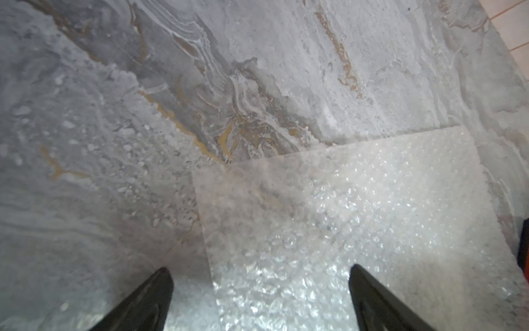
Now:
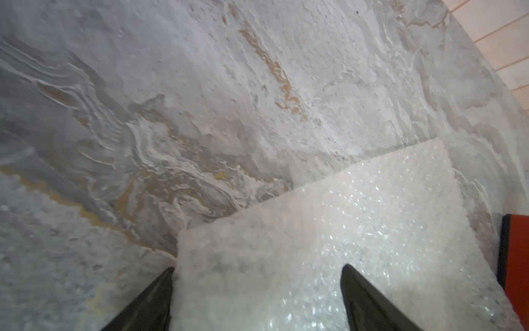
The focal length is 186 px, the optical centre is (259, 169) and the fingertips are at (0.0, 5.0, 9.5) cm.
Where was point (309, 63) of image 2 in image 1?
[366, 48]
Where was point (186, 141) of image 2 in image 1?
[270, 99]
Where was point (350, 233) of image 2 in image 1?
[380, 200]
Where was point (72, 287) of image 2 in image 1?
[186, 199]
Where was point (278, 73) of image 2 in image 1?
[342, 53]
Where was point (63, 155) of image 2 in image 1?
[186, 94]
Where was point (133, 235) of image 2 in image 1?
[229, 168]
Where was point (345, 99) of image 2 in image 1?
[393, 85]
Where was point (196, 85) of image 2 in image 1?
[280, 54]
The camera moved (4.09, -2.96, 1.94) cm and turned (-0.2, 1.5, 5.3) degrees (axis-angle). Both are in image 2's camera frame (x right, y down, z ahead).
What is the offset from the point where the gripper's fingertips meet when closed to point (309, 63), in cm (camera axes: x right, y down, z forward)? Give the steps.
Same point in image 1: (366, 48)
Lens distortion: small
Without the rotation = (366, 48) rotated by (0.2, -1.5, -5.3) degrees = (348, 40)
Shift in x = 348 − 309 = 39 px
Pixels from centre = 348 − 259 = 89 px
Depth = (focal length × move right − pixels from centre × move ahead) / shift = (186 × 4.09 − 89 × 1.94) / 39 = (760.74 − 172.66) / 39 = 588.08 / 39 = 15.1 cm
Right of the camera ≈ 4.0 cm
Down from the camera ≈ -8.1 cm
From the fingertips = (right, down, depth) − fingertips = (4.0, -8.1, 15.1) − (0.0, 5.0, 9.5) = (4.0, -13.1, 5.6) cm
Would the fingertips close on that exact spot? no
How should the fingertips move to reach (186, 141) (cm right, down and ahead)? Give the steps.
Same point in image 1: (270, 99)
Lens distortion: small
Without the rotation = (270, 99) rotated by (0.2, -1.5, -5.3) degrees = (259, 98)
Shift in x = 259 − 186 = 73 px
Pixels from centre = 259 − 259 = 0 px
Depth = (focal length × move right − pixels from centre × move ahead) / shift = (186 × 4.09 − 0 × 1.94) / 73 = (760.74 − 0) / 73 = 760.74 / 73 = 10.4 cm
Right of the camera ≈ -4.1 cm
Down from the camera ≈ -1.4 cm
From the fingertips = (right, down, depth) − fingertips = (-4.1, -1.4, 10.4) − (0.0, 5.0, 9.5) = (-4.1, -6.4, 0.9) cm
Would the fingertips close on that exact spot? no
